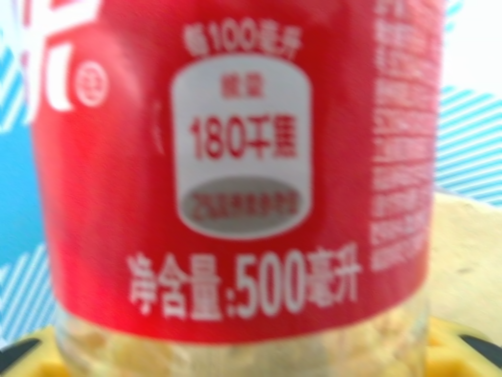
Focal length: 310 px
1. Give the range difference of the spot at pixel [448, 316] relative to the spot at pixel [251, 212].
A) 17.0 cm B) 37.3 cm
A
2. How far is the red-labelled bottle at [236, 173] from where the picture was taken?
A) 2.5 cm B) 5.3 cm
B
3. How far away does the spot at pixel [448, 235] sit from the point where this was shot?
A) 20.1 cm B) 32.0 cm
A
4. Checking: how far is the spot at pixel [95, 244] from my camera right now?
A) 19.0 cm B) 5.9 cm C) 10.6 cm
B
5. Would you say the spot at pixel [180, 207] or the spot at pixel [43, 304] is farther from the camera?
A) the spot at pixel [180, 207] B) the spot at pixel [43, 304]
B
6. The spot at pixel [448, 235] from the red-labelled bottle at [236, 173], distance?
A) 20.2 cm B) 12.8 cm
A
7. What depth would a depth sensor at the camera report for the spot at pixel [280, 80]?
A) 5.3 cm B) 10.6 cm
A
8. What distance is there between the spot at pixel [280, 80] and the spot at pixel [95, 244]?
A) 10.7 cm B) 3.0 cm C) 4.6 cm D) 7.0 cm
C
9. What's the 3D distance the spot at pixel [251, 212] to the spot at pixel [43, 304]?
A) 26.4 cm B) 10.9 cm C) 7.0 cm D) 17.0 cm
A
